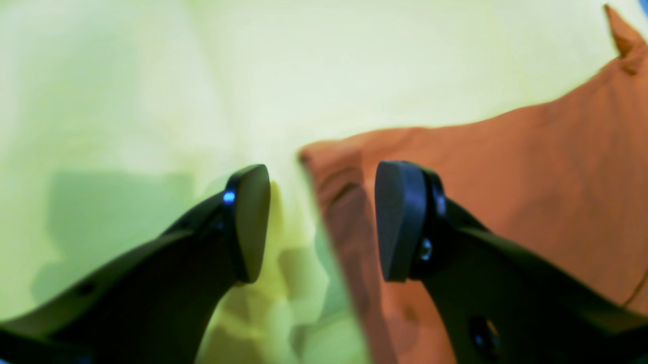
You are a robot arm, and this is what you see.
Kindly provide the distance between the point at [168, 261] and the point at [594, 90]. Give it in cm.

33.6

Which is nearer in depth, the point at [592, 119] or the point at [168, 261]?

point at [168, 261]

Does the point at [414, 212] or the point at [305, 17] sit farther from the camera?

point at [305, 17]

